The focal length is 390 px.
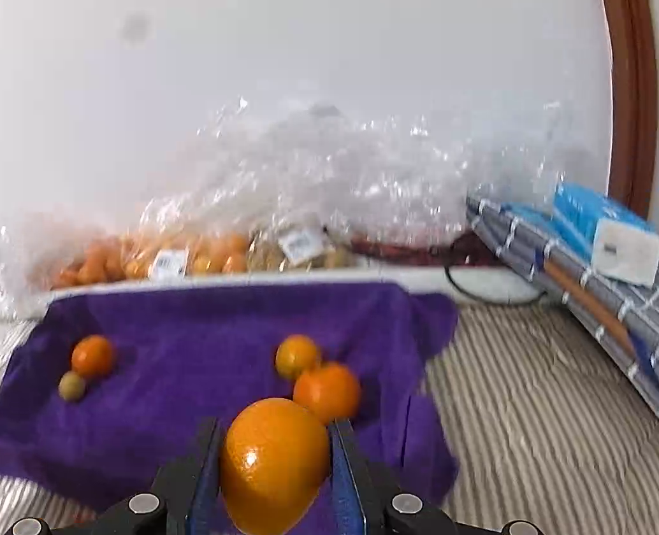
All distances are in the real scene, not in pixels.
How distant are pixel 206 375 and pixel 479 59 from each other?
1.587 ft

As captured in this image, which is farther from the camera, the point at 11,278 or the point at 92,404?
the point at 11,278

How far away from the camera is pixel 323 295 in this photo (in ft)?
1.115

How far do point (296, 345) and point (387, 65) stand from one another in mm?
361

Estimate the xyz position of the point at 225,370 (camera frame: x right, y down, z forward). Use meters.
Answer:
(-0.081, 0.081, 0.295)

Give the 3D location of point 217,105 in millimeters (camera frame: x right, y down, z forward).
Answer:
(-132, -209, 454)

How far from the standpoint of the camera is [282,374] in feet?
0.897

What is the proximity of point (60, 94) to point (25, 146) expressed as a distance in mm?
105

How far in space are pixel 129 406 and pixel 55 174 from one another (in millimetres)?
411

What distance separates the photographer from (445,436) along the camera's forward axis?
0.234m

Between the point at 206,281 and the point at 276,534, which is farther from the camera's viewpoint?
the point at 206,281

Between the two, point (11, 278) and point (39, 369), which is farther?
point (11, 278)

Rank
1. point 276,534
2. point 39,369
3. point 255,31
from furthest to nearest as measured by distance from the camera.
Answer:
point 255,31, point 39,369, point 276,534

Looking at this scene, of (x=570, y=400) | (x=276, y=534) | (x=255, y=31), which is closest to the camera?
(x=276, y=534)

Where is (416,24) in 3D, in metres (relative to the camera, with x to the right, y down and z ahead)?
(0.116, -0.304, 0.414)

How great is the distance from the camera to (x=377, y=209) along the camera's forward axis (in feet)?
1.356

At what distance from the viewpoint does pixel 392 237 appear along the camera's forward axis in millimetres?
385

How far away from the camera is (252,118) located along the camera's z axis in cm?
46.2

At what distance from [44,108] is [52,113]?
17 millimetres

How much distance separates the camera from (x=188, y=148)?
0.471 meters

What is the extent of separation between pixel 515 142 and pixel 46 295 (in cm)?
60.4

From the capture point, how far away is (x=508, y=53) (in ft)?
1.394

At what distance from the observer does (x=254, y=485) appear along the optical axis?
9.0 cm
